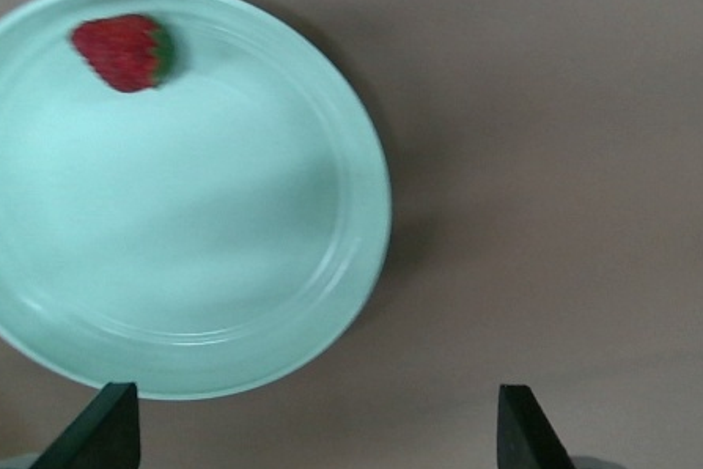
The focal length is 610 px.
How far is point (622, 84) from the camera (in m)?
0.287
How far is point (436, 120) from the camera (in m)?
0.287
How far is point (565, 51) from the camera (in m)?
0.280
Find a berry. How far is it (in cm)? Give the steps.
Position in the image: (125, 49)
Edge pixels: (86, 60), (171, 46)
Apparent span = √((171 − 86)² + (60 − 46)²) = 86 px
Real span ≈ 3.3 cm
Depth = focal length × real span ÷ apparent span = 610 × 3.3 ÷ 86 = 23.4 cm
